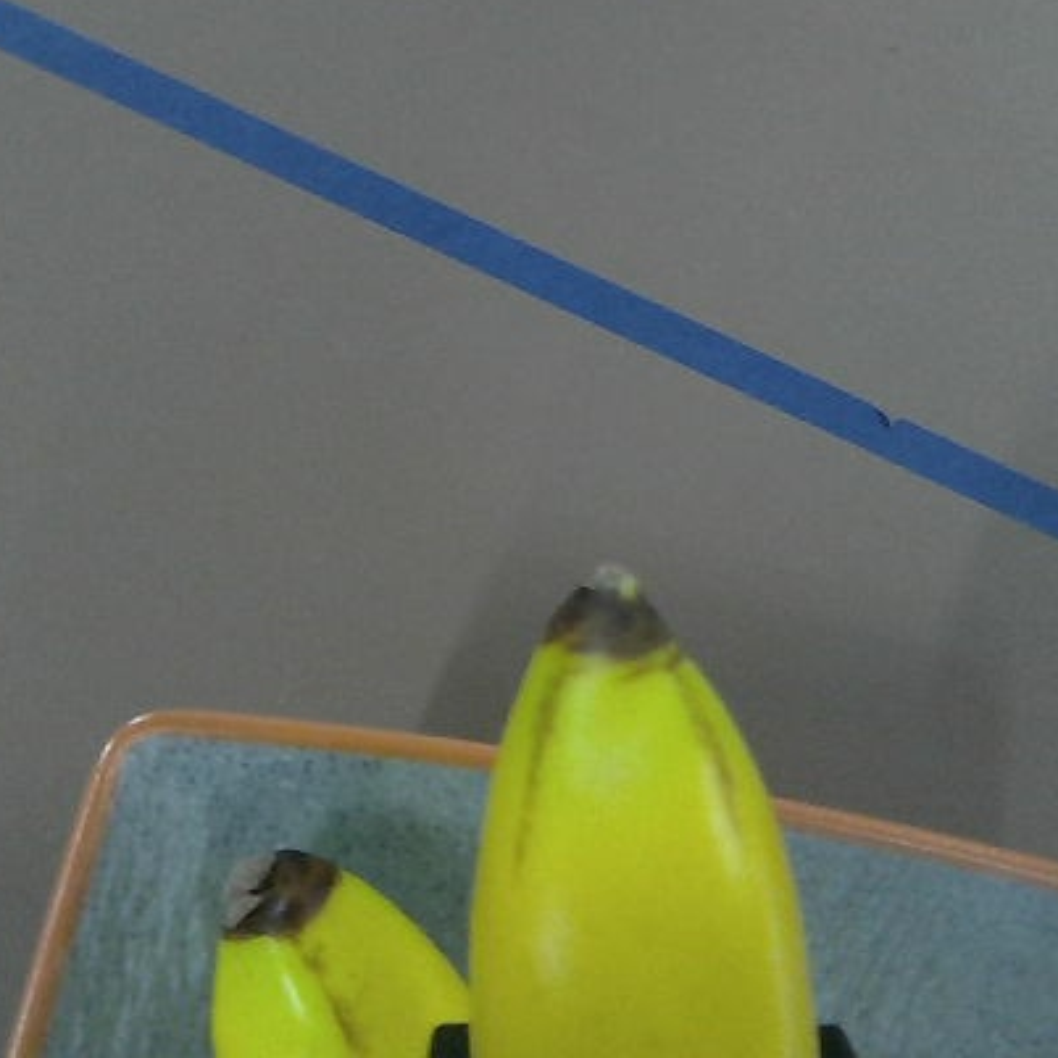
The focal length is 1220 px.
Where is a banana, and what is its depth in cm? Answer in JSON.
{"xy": [638, 927], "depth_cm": 14.5}
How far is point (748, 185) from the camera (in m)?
0.273
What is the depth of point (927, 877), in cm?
20.3
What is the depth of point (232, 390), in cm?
25.7
